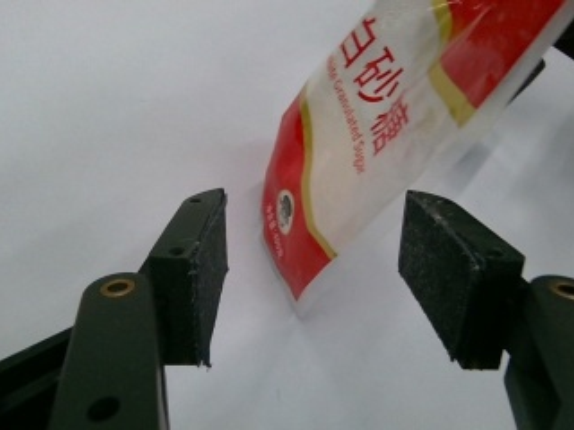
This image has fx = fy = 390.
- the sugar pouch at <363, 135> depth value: 6.6 inches
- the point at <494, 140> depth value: 14.5 inches
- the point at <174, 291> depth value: 3.0 inches
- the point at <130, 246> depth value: 7.9 inches
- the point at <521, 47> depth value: 3.7 inches
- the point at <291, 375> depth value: 7.6 inches
